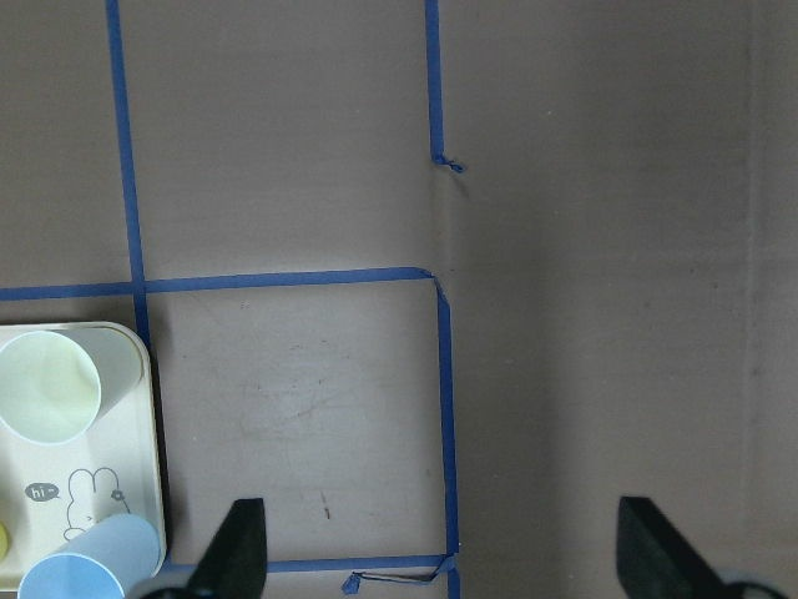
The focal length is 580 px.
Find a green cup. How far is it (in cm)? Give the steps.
Position in the image: (46, 386)
Opposite edges: (71, 330), (71, 441)
Apparent size = 441 - 330 = 111 px
True size ≈ 7.6 cm
Depth = focal length · true size / apparent size = 580 · 7.6 / 111 = 39.7 cm
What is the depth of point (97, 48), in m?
0.437
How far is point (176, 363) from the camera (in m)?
0.466
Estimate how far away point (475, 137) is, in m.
0.440
